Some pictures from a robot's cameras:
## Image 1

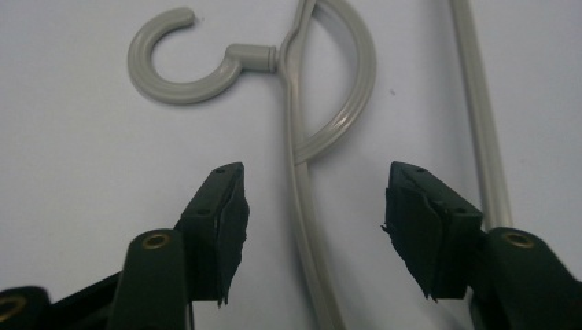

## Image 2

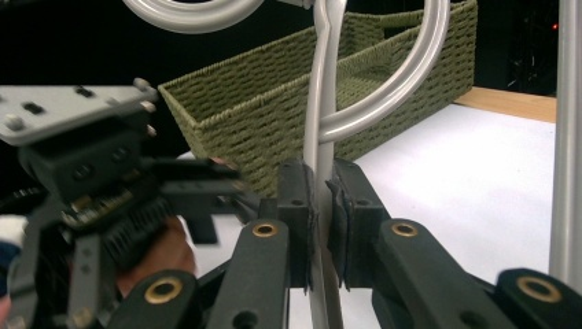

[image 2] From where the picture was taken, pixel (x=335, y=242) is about 0.084m away.
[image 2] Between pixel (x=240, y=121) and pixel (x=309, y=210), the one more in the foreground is pixel (x=309, y=210).
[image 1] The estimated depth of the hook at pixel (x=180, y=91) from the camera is 0.160m.
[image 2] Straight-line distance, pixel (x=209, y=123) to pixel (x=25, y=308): 0.185m.
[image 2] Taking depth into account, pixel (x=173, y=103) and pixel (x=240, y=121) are 0.128m apart.
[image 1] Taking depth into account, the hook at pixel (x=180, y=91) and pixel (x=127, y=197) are 0.061m apart.
